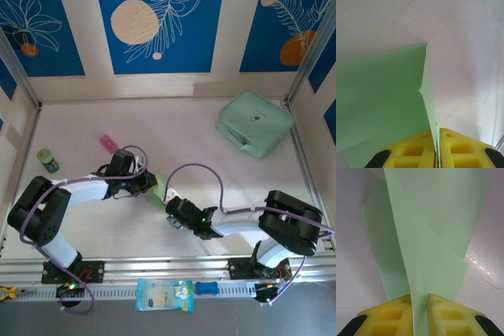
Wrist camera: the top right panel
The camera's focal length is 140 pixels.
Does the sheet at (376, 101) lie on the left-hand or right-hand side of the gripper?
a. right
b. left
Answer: b. left
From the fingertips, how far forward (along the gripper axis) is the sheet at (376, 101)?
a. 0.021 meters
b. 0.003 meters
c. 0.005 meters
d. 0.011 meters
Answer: a. 0.021 meters
